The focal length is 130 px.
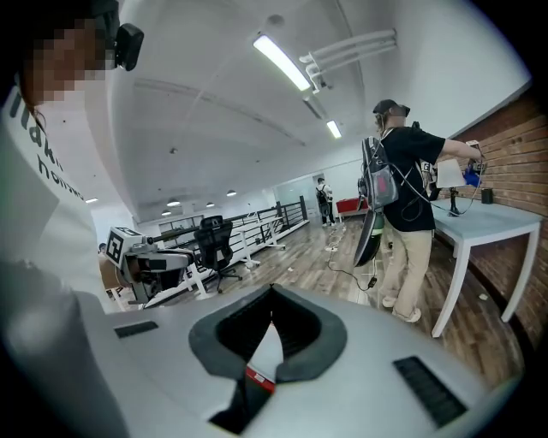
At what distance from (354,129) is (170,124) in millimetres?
5370

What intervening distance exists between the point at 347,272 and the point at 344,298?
19.18 inches

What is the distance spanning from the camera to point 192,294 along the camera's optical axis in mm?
1662

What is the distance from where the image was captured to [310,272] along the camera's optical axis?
5.829 ft

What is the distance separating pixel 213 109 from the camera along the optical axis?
2.04m

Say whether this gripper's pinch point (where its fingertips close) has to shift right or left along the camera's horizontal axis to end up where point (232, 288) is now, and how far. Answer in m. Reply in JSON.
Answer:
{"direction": "left", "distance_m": 0.595}

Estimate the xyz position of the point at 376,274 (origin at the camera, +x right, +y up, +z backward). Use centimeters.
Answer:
(125.3, -63.9, -126.7)

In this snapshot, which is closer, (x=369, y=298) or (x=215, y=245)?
(x=369, y=298)

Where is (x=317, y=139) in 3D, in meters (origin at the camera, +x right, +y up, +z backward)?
(1.747, 3.259, -4.500)

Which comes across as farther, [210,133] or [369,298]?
[210,133]

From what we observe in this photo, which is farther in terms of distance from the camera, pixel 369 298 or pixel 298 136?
pixel 298 136

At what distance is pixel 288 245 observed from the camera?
3.21 metres

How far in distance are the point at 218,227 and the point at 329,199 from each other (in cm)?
360.1

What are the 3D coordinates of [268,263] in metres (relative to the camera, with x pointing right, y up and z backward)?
(-0.091, -0.803, -2.390)

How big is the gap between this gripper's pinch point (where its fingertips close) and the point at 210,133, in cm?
395.5

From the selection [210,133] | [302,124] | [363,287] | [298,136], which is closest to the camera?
[363,287]

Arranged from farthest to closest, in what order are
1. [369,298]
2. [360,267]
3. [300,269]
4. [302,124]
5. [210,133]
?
1. [302,124]
2. [210,133]
3. [300,269]
4. [360,267]
5. [369,298]

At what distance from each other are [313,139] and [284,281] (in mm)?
5083

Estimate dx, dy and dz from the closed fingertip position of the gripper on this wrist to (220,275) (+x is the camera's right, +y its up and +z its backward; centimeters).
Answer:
(-84.8, -81.3, -182.5)

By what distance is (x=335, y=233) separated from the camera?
319.5 centimetres

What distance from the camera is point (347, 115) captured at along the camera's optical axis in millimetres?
2748

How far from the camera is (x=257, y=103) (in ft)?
7.41

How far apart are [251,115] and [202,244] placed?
3.01 meters

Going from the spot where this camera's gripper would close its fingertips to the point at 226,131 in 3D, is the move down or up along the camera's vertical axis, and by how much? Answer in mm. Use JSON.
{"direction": "up", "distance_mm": 2467}

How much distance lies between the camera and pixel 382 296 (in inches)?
36.49

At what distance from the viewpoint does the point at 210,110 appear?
2.06 m

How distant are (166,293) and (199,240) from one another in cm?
126.8
